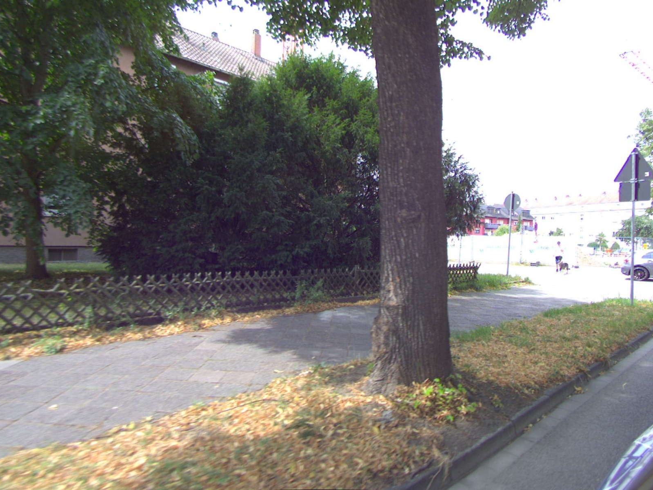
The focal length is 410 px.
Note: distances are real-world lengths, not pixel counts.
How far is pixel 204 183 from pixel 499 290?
8.17 metres

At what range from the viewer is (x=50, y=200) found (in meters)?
6.51

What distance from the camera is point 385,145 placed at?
3.37 meters

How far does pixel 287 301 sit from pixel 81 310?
3140mm

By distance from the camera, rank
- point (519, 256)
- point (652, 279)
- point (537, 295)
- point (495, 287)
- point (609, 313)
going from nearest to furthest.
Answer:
point (609, 313) → point (537, 295) → point (495, 287) → point (652, 279) → point (519, 256)

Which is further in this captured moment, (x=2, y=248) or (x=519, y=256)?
(x=519, y=256)

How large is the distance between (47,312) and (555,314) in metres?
8.01

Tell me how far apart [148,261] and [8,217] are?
336 centimetres

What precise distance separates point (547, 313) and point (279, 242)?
5.54 meters

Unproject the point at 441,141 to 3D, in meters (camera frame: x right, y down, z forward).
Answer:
(0.94, -0.82, 3.32)

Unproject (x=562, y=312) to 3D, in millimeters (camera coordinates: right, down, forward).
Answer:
(4450, 1213, 7708)

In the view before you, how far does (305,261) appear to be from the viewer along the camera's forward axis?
9352 millimetres

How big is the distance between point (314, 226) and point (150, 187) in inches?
141

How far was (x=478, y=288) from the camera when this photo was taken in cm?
1127

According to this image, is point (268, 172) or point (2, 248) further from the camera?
point (2, 248)

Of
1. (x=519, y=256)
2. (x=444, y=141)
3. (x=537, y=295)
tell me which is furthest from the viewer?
(x=519, y=256)

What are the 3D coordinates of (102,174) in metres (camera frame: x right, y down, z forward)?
(-5.31, -1.61, 9.53)

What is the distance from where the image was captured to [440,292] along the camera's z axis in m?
9.95

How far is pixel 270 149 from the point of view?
870 centimetres

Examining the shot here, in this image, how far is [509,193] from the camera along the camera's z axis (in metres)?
14.3

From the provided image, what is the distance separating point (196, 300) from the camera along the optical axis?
7.08 m

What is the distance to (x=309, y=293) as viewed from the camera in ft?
24.7

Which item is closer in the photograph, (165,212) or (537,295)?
(165,212)
